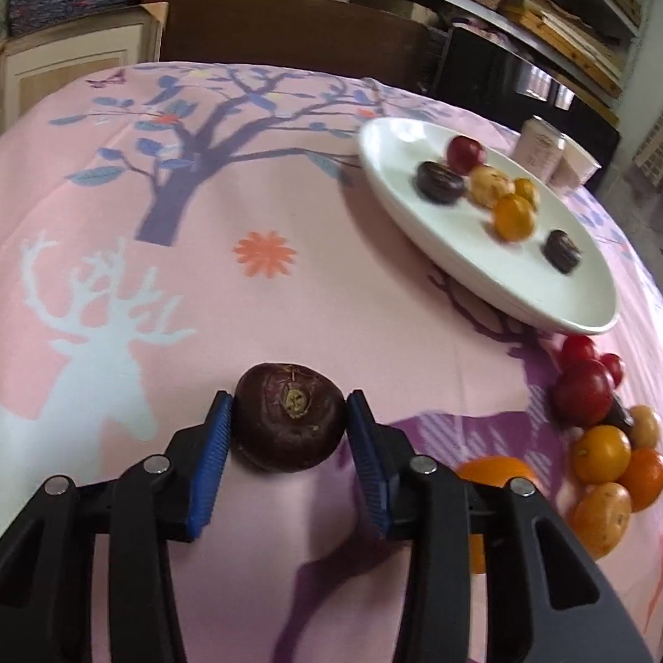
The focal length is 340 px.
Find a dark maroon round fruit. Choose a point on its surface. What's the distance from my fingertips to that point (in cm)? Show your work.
Where the fingertips would meet: pixel (287, 405), depth ≈ 13.1 cm
Dark maroon round fruit: pixel (288, 413), depth ≈ 10.6 cm
Ahead = object depth - fingertip depth = 10.6 - 13.1 = -2.5 cm
Right of the fingertips ≈ 0.0 cm
Down from the fingertips ≈ -0.4 cm
Distance = √(ahead² + right² + down²) = √((-2.5)² + 0.0² + (-0.4)²) = 2.5 cm
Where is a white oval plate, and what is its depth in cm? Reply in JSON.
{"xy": [581, 298], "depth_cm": 20.4}
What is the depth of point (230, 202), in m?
0.201
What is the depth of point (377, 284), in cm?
17.9
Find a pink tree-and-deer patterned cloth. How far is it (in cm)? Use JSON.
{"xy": [171, 228], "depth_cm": 18.1}
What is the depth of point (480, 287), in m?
0.158
